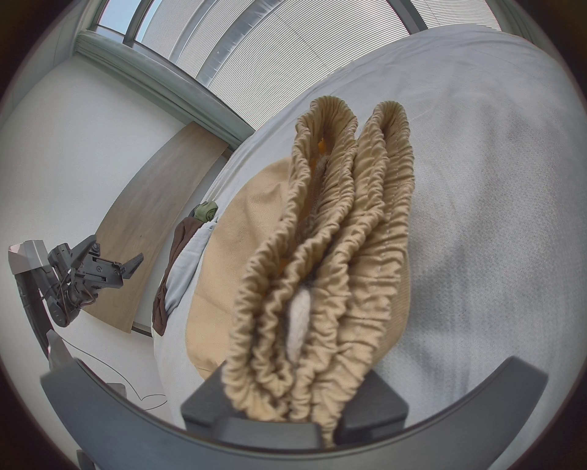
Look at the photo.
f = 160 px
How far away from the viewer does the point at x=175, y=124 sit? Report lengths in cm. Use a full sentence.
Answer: The range from the camera to the point at x=175, y=124 is 95.7 cm.
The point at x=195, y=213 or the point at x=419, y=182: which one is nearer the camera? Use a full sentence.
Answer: Depth-wise, of the point at x=195, y=213 and the point at x=419, y=182, the nearer is the point at x=419, y=182.
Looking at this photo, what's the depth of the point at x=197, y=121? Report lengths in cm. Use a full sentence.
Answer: The distance from the camera to the point at x=197, y=121 is 99.8 cm.
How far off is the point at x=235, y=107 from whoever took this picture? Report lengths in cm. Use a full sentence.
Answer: The point at x=235, y=107 has a depth from the camera of 100.1 cm.
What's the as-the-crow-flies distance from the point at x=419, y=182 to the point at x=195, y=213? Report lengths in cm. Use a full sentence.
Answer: The point at x=419, y=182 and the point at x=195, y=213 sit about 58.1 cm from each other.
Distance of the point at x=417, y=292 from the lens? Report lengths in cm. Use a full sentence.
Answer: The point at x=417, y=292 sits 6.2 cm from the camera.
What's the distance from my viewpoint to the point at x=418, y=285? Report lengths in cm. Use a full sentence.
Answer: The distance between the lens and the point at x=418, y=285 is 6.2 cm.
